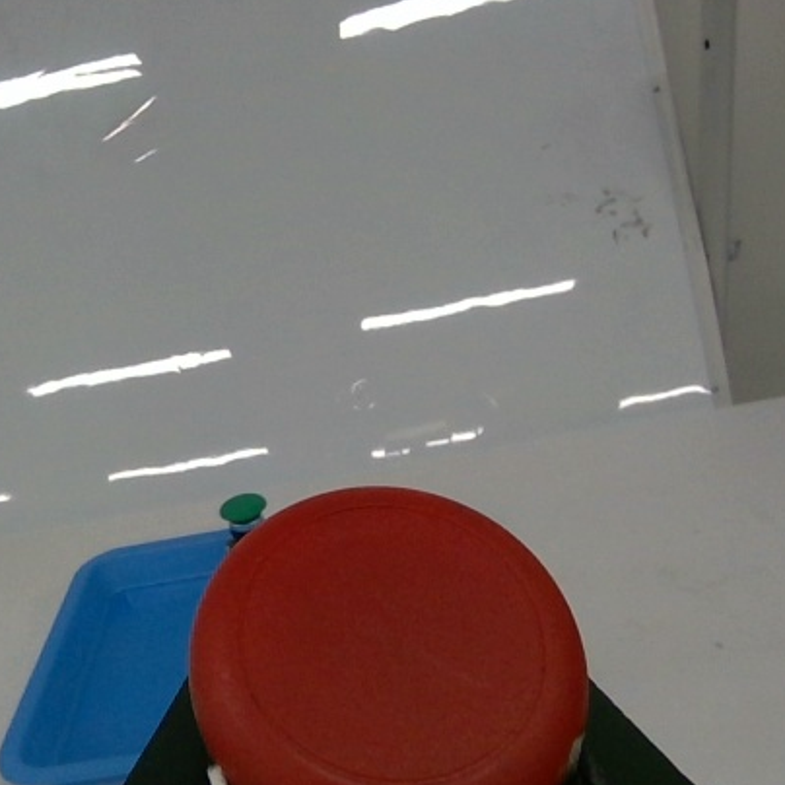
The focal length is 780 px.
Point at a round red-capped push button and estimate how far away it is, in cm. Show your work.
Pixel: (389, 661)
Opposite edges: (191, 678), (585, 678)
Size in the image = 585 - 191 = 394 px
Real size ≈ 3.5 cm
Depth = focal length × real size / size in the image = 780 × 3.5 / 394 = 6.9 cm
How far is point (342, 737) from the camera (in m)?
0.065
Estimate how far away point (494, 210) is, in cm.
80.7
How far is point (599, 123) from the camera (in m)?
0.803
